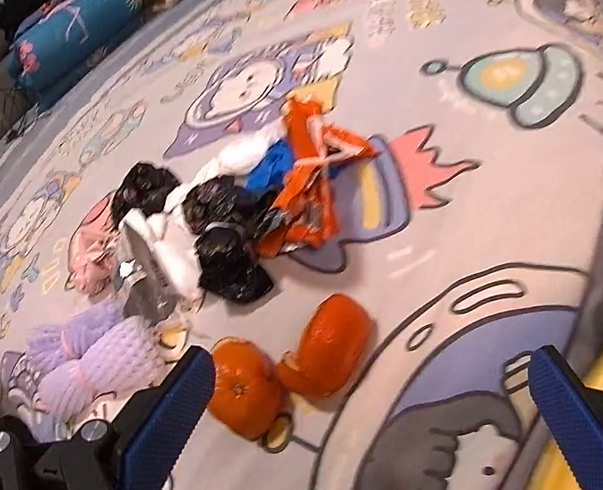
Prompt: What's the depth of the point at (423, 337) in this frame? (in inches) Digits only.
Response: 8.3

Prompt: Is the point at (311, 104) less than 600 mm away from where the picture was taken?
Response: Yes.

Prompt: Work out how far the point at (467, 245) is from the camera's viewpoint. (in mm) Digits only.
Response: 236

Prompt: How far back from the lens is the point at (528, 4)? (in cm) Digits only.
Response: 39.0

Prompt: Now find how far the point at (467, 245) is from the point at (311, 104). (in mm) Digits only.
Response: 155

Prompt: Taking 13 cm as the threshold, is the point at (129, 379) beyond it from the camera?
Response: Yes.

